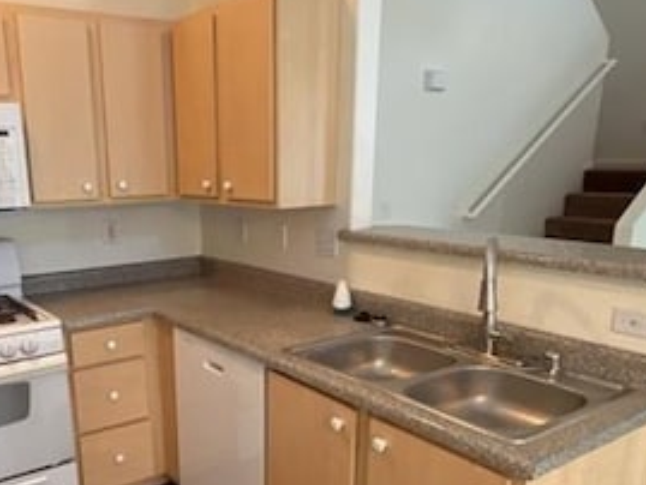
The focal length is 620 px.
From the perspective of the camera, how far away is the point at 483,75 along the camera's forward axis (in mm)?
4710

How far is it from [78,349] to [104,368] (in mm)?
145

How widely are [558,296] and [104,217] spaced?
6.73 feet

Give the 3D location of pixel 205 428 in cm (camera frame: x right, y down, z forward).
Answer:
(-47, 74, 235)

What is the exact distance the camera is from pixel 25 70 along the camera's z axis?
2377 mm

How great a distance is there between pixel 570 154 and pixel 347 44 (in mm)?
3584

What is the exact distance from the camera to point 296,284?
9.12ft

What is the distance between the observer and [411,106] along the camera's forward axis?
169 inches

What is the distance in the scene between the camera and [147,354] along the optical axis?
2.56 m

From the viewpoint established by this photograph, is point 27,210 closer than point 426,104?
Yes

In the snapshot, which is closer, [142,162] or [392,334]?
[392,334]

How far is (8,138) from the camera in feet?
7.47

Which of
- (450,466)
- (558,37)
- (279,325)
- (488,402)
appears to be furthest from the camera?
(558,37)

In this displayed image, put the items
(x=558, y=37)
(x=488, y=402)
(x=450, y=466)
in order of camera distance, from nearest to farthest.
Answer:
1. (x=450, y=466)
2. (x=488, y=402)
3. (x=558, y=37)

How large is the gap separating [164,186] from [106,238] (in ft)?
1.51

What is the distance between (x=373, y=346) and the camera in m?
2.23

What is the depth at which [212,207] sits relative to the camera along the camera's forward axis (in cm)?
326

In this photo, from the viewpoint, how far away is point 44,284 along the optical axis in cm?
279

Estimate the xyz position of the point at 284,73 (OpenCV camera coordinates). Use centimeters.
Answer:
(-16, -59, 234)

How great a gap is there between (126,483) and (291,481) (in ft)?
3.26

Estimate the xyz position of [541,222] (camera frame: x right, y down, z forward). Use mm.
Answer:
(1651, -106, 5361)

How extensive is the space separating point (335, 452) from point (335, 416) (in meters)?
0.11
